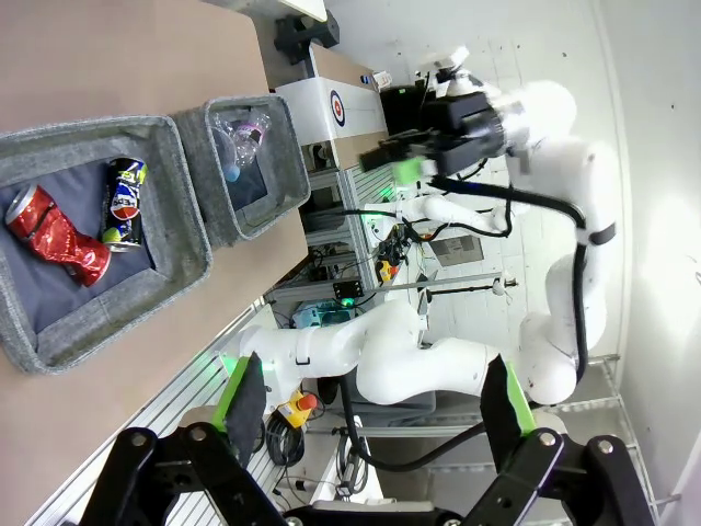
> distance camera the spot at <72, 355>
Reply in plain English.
The spot at <72, 355> has a depth from the camera of 1.1 ft.
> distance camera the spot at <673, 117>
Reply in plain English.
The spot at <673, 117> has a depth from the camera of 6.8 ft.
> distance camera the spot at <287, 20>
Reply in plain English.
The spot at <287, 20> has a depth from the camera of 9.1 ft.
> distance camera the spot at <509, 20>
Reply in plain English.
The spot at <509, 20> has a depth from the camera of 9.5 ft.
